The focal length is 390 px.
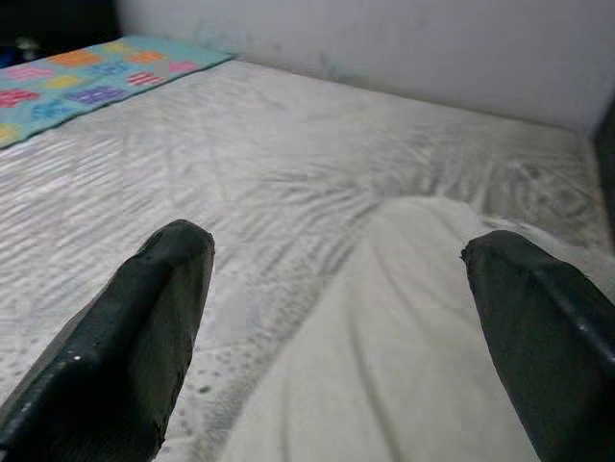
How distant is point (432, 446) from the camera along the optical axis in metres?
0.267

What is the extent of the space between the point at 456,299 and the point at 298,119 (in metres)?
0.796

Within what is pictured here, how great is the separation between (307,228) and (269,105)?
1.870 feet

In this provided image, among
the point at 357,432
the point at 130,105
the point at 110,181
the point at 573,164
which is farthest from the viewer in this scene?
the point at 130,105

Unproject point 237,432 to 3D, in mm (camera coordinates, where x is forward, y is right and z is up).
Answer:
(279, -51, -144)

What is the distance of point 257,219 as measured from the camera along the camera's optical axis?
70.9 centimetres

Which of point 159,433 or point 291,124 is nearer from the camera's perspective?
point 159,433

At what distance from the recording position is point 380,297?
0.374 m

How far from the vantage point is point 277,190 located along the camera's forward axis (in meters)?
0.787

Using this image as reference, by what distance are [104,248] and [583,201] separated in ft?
3.024

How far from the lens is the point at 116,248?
2.061ft

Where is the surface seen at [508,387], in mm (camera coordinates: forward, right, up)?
(83, 42, -33)

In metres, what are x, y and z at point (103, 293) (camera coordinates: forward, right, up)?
(0.065, -0.034, -0.011)

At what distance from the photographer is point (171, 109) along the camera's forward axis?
3.533 ft

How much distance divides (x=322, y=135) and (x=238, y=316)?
0.591m

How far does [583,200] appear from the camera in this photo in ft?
2.688

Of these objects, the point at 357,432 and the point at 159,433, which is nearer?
the point at 159,433

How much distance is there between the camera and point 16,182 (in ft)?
2.524

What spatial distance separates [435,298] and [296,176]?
0.516m

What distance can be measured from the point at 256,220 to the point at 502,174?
1.866ft

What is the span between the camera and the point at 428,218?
51.6 cm

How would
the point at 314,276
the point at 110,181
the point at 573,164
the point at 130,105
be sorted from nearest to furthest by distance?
the point at 314,276 < the point at 110,181 < the point at 573,164 < the point at 130,105

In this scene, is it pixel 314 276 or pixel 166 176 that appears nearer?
pixel 314 276
